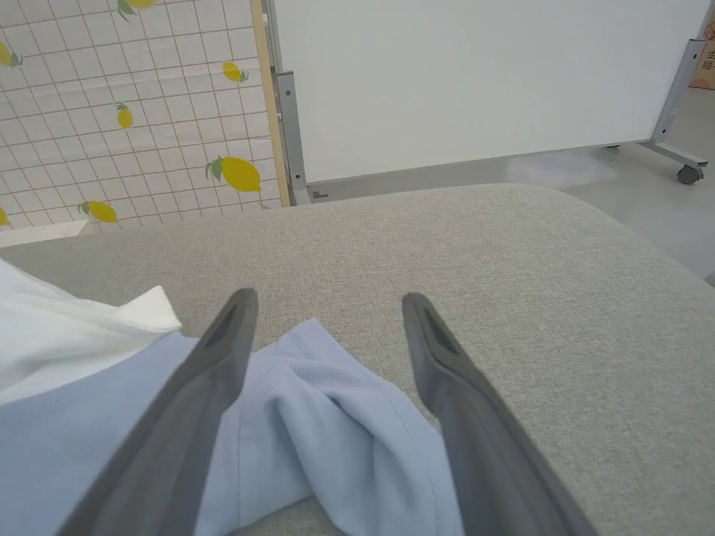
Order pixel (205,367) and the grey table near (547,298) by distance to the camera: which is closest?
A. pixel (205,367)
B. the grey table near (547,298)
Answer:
A
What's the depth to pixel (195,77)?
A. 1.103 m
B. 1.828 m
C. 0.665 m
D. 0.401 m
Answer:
C
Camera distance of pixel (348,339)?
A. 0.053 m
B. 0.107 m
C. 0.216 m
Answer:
C
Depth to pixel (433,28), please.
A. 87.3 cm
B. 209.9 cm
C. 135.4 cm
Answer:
A
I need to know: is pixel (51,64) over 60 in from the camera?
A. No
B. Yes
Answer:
A
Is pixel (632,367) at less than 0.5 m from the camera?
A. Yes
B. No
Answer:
A
